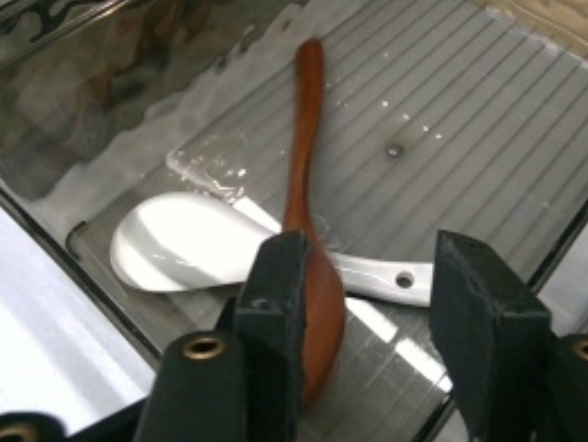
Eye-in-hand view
Which sits closer to the camera, the point at (404,373) or the point at (564,125), in this frame?
A. the point at (564,125) B. the point at (404,373)
Answer: B.
Distance of the brown wooden spoon @ (303,131) from the lens?
A. 9 in B. 2 in C. 4 in
Answer: A.
Distance from the white ceramic spoon @ (183,253) to the brown wooden spoon @ (303,131)?
A. 6 in B. 3 in C. 12 in
Answer: B.
Give the depth of the white ceramic spoon @ (183,253) relative to the camera.
A. 4 in B. 7 in C. 1 in D. 2 in
Answer: B.
Need to know if the point at (359,438) is further from the camera than the point at (426,156).
A. Yes B. No
Answer: B.
